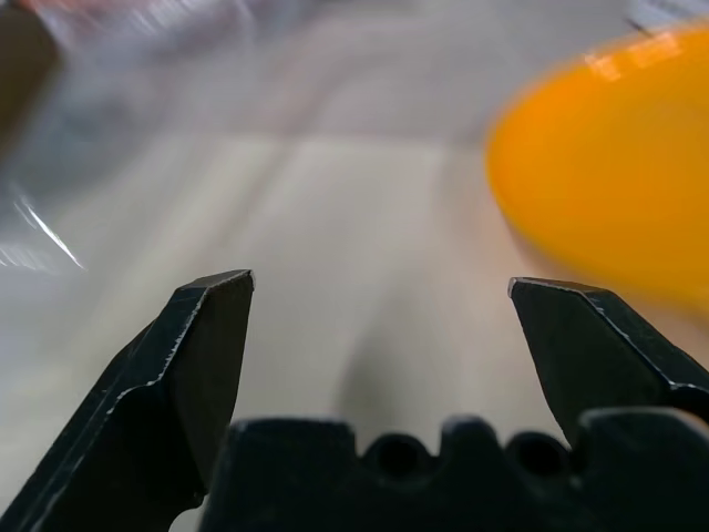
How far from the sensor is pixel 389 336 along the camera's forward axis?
15.1cm

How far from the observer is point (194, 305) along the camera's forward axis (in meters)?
0.071

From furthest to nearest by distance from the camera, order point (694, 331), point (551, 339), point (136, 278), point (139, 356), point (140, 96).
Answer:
point (140, 96)
point (136, 278)
point (694, 331)
point (551, 339)
point (139, 356)

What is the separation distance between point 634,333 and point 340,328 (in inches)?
3.98

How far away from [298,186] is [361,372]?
12.3cm

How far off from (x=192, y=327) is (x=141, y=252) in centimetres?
15.7

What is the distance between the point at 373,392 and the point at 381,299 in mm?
39

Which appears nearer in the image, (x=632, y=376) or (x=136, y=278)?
(x=632, y=376)

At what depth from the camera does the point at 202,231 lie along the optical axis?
214 mm

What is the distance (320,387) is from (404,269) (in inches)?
2.37

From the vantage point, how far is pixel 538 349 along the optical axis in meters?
0.092

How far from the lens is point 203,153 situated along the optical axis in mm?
271

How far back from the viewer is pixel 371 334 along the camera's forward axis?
153mm

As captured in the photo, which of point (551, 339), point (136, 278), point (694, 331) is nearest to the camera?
point (551, 339)

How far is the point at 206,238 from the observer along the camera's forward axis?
209mm

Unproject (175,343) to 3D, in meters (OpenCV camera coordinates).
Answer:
(-0.026, 0.012, 0.064)

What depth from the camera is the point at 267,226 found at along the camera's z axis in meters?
0.211

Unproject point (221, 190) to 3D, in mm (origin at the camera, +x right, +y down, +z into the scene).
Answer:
(-70, -41, 240)

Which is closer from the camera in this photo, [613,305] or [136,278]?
[613,305]

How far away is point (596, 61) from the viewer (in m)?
0.214

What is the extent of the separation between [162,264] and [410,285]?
11.3 cm

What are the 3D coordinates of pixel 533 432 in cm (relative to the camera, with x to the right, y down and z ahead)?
(2.4, 2.2, 5.6)

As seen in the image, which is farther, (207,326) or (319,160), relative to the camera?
(319,160)
